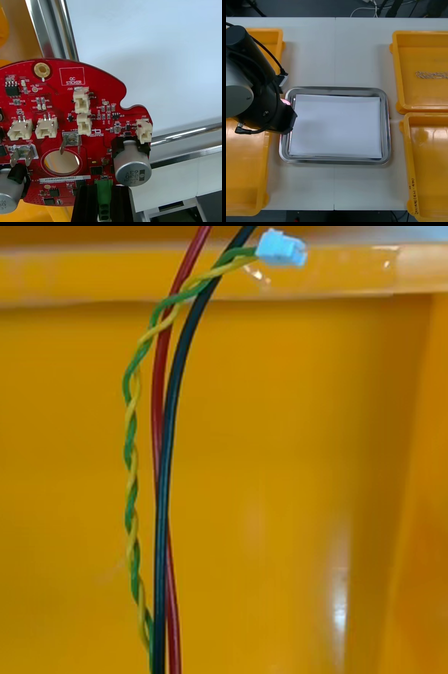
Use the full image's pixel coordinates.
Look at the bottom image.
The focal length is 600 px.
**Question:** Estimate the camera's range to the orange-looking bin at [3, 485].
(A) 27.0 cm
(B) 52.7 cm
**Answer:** (A) 27.0 cm

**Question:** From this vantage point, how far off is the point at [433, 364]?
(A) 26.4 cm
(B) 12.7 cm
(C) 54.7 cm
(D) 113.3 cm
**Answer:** (A) 26.4 cm

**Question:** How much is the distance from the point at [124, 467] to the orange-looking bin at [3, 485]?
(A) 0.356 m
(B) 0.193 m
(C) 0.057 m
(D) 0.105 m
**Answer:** (C) 0.057 m

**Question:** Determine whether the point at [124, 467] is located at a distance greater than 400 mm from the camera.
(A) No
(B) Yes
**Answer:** (A) No

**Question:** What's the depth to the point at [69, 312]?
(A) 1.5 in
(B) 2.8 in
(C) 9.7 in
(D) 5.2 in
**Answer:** (C) 9.7 in

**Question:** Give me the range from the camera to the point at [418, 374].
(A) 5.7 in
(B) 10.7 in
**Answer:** (B) 10.7 in

